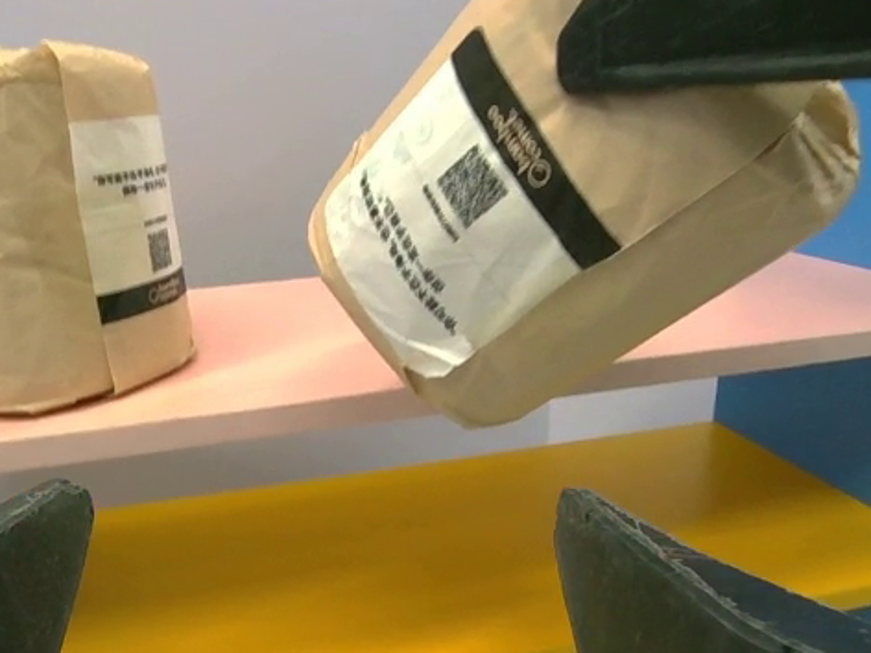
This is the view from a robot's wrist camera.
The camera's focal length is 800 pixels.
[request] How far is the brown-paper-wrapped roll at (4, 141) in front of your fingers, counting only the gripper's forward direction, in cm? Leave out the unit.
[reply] 13.9
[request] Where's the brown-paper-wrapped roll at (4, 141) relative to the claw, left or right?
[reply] left
